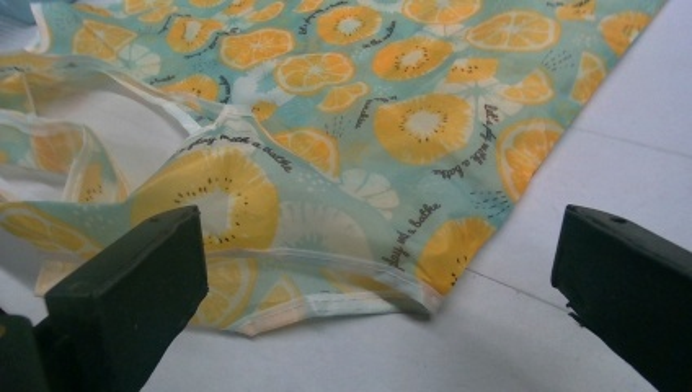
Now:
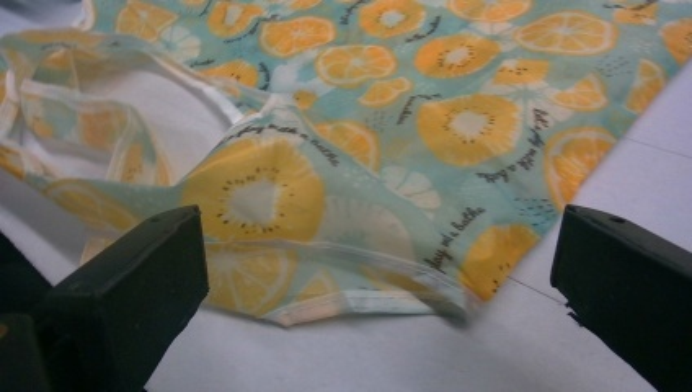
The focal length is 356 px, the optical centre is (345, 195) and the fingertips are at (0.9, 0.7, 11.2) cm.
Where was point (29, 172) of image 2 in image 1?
out of view
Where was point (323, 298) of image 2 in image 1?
[287, 304]
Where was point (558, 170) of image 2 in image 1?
[511, 162]
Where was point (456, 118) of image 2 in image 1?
[411, 118]
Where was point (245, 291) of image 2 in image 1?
[207, 304]
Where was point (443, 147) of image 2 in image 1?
[399, 147]
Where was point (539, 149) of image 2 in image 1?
[491, 143]
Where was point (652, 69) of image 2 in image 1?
[593, 61]
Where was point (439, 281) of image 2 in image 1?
[398, 279]
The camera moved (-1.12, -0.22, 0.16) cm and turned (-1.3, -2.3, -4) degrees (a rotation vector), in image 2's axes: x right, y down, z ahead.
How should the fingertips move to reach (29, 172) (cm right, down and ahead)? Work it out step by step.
Same point in image 1: out of view, so can't triangulate
Estimated depth ~ 17.5 cm
Right of the camera ~ -15.7 cm
Down from the camera ~ -1.1 cm
From the fingertips = (right, down, depth) - fingertips = (-15.7, -1.1, 17.5) - (0.9, 0.7, 11.2) = (-16.6, -1.8, 6.3) cm
Between the fingers? no
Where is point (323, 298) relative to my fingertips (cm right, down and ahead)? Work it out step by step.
Same point in image 1: (287, 304)
Lens distortion: small
Without the rotation = (287, 304) rotated by (1.3, 2.3, 4) degrees = (295, 291)
Parallax in x = 295 - 323 = -28 px
Pixels from centre = 295 - 345 = -50 px
Depth = (focal length * move right - pixels from centre * move ahead) / parallax = (356 * (-1.12) - (-50) * 0.16) / (-28) = (-398.72 - (-8)) / (-28) = -390.72 / (-28) = 14.0 cm
Right of the camera = (x - centre x) * depth / focal length = (323 - 345) * 14.0 / 356 = -0.9 cm
Down from the camera = (y - centre y) * depth / focal length = (298 - 195) * 14.0 / 356 = 4.1 cm
From the fingertips = (right, down, depth) - fingertips = (-0.9, 4.1, 14.0) - (0.9, 0.7, 11.2) = (-1.8, 3.4, 2.8) cm
Between the fingers? no
